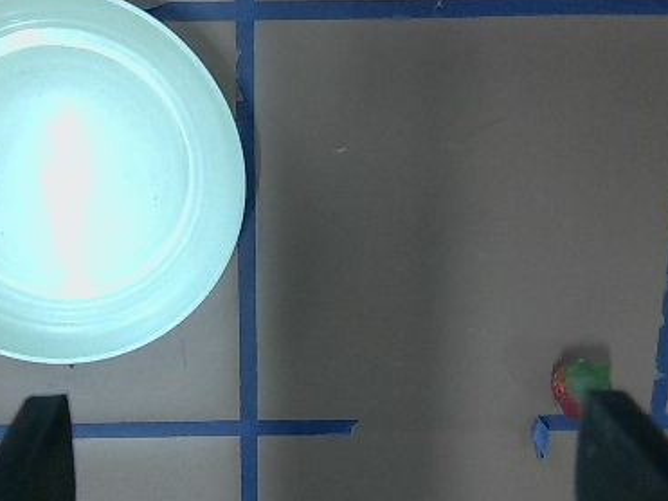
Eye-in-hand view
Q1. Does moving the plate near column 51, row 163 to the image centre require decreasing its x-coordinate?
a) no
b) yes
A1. a)

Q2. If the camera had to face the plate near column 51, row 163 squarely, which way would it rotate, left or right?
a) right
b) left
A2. b)

